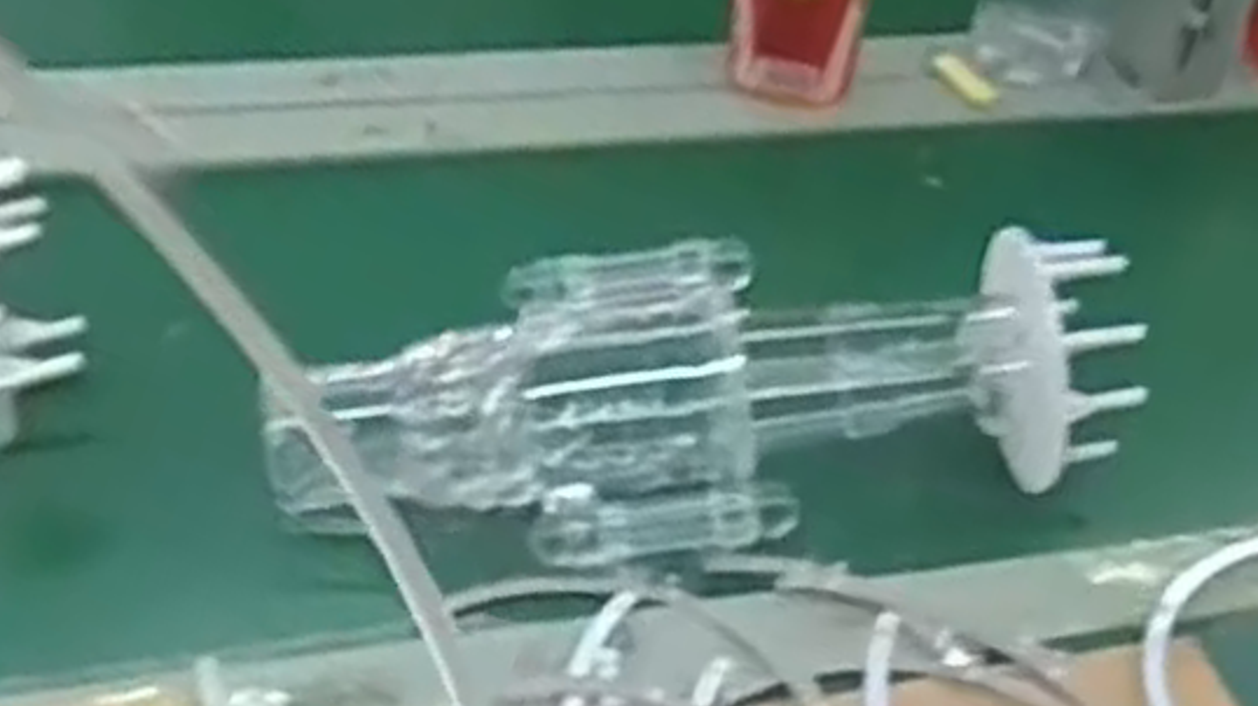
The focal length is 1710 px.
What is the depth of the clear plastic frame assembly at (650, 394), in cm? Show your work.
Edge pixels: (261, 450), (1148, 334)
Physical size ≈ 34.4 cm
Apparent size = √((1148 - 261)² + (450 - 334)²) = 895 px
Depth = focal length × physical size / apparent size = 1710 × 34.4 / 895 = 65.7 cm
